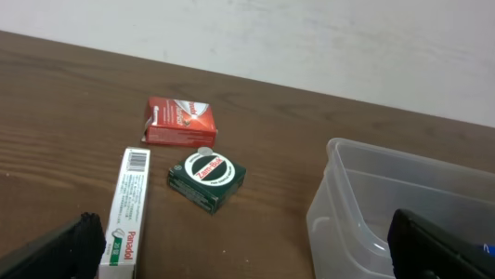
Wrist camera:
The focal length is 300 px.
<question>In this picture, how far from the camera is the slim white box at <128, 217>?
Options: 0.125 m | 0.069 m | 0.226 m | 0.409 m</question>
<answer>0.226 m</answer>
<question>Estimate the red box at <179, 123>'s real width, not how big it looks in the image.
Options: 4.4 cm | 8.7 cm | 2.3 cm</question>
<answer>8.7 cm</answer>
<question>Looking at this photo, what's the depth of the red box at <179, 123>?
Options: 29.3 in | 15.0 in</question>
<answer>15.0 in</answer>
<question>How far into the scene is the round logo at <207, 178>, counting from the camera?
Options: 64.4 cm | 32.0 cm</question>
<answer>32.0 cm</answer>
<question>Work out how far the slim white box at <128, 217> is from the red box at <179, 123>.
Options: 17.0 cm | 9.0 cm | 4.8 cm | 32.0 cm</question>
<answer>17.0 cm</answer>
